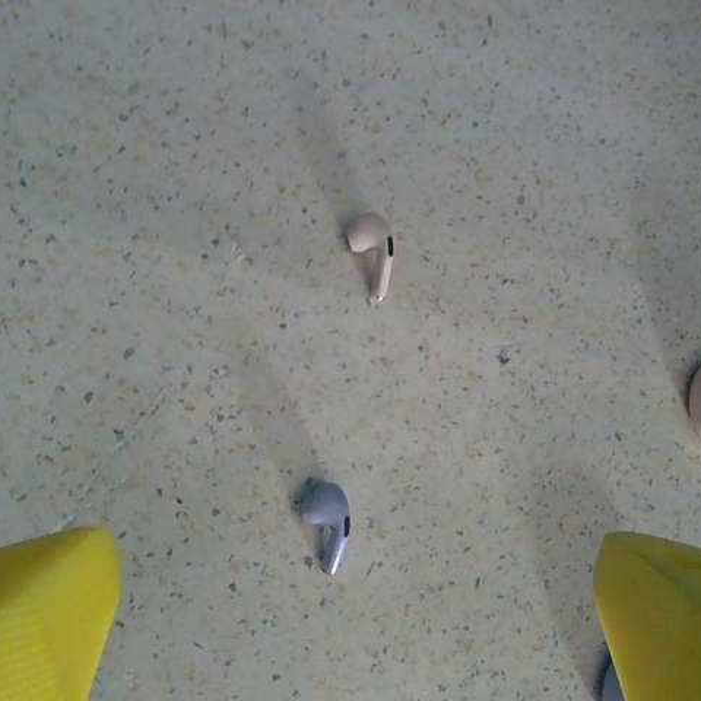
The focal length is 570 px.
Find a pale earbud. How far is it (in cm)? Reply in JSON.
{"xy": [368, 232], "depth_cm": 21.5}
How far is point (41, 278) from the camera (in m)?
0.183
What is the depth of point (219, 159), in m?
0.208
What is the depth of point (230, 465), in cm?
19.9
